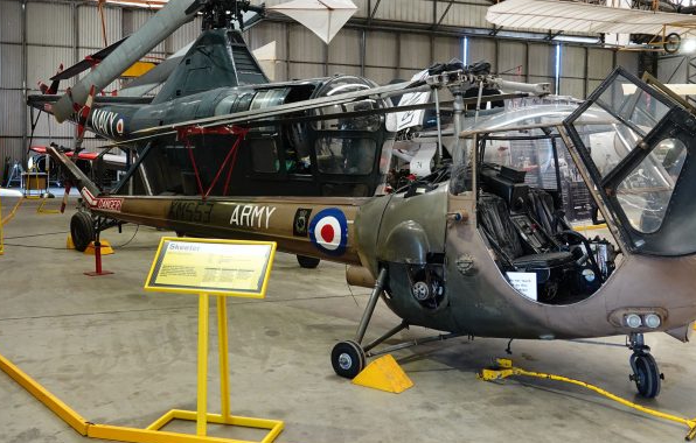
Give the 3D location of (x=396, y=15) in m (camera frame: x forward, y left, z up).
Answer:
(31.74, -2.32, 9.84)

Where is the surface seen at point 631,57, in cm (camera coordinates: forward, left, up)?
(3782, -1624, 940)

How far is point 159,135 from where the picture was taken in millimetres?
7884

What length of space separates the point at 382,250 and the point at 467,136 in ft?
3.31

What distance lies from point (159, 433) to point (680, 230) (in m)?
2.99

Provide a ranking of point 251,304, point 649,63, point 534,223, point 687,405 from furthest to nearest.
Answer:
1. point 649,63
2. point 251,304
3. point 534,223
4. point 687,405

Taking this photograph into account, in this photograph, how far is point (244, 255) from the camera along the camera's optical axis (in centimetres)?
339

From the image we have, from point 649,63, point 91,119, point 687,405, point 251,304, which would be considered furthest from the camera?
point 649,63

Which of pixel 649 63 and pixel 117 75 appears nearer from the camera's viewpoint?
pixel 117 75

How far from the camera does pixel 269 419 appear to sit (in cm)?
382

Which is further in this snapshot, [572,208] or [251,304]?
[251,304]

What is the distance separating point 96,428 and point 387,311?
365 cm

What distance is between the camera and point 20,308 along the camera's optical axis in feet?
21.5

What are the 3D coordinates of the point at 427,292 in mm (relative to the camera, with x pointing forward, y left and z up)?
(4426, -538, -475)

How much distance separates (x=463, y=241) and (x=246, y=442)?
6.02 feet

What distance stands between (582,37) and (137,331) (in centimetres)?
3476

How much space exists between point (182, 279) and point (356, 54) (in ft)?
97.7

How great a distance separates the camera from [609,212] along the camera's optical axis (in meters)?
3.82

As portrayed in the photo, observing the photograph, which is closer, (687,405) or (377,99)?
(687,405)

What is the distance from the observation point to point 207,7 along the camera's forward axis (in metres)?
10.3

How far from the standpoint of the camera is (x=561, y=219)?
16.7 ft

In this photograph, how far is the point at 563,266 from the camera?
14.0 feet

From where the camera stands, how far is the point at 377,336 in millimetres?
5706
